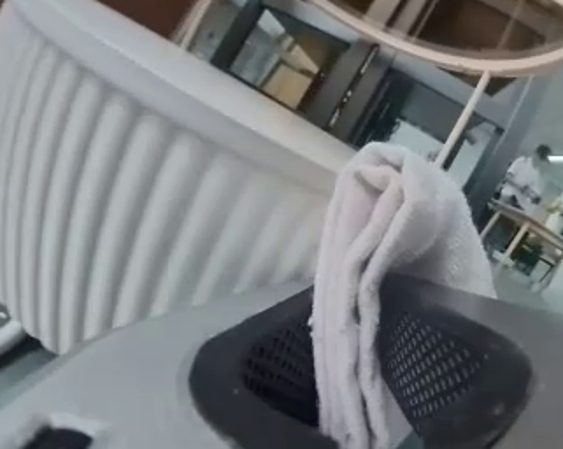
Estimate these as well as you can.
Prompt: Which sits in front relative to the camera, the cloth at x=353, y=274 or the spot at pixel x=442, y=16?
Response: The cloth at x=353, y=274.

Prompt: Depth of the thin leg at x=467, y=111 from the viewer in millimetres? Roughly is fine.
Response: Approx. 321 mm.

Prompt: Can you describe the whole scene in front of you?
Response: Your gripper's dark jaws are holding a folded, pale towel in the foreground, with a big white ribbed object to the left. The view is tilted, and a curved rim crosses the top right. In the blurry background there are dark-framed glass panels, a person in light clothing and a wooden table on the right.

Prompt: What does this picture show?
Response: A folded whitish towel is held between the dark, mesh-patterned jaws of your gripper, next to a large white object with ribbed sides.

